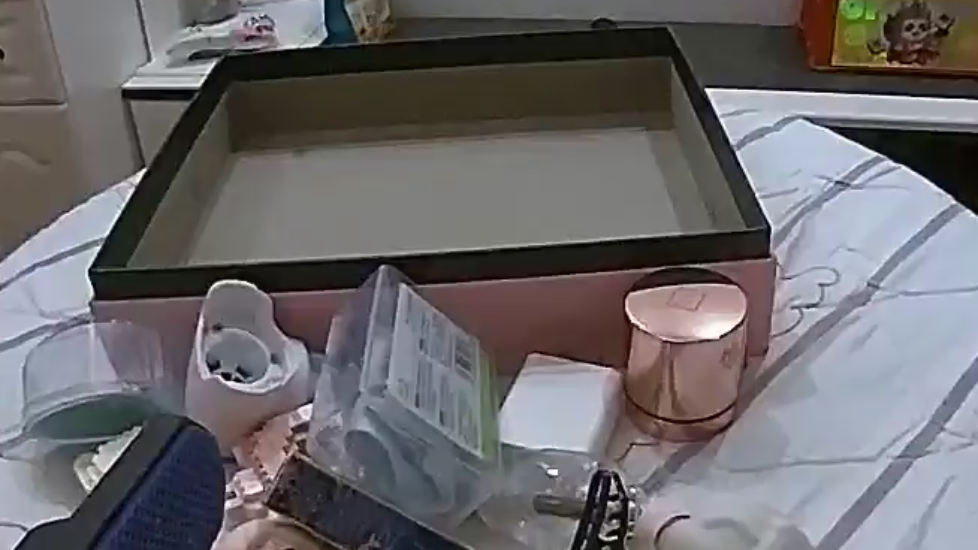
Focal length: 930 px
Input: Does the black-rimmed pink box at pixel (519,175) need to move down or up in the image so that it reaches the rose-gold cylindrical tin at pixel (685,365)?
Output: down
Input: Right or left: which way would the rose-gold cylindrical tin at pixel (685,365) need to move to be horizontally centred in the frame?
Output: left
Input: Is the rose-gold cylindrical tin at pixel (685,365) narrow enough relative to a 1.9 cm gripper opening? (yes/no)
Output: no
